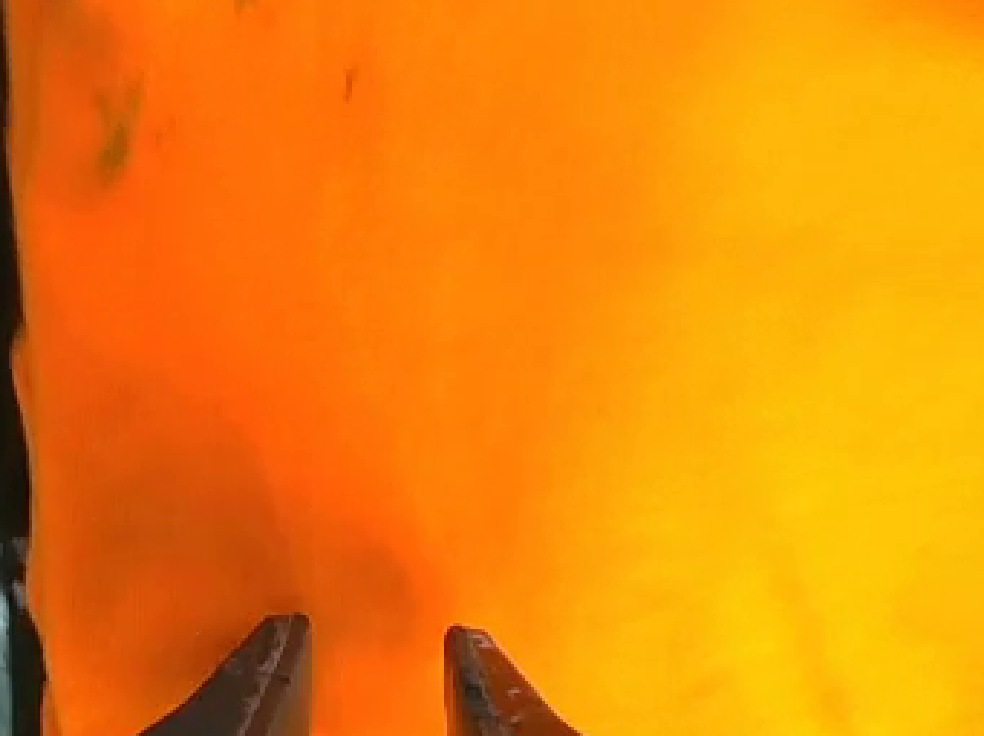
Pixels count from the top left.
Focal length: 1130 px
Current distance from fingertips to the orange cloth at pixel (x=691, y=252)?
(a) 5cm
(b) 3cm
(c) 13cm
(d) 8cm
d
